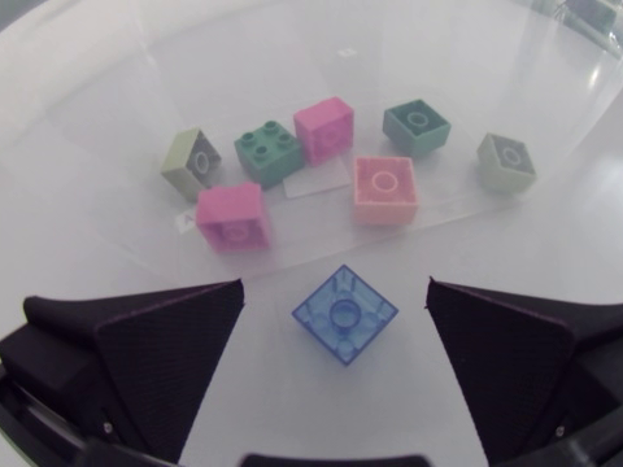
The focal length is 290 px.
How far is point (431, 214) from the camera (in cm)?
16.7
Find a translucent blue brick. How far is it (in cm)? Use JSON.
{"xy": [344, 313], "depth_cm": 11.3}
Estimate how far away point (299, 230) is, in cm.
16.0
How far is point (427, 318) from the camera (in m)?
0.133
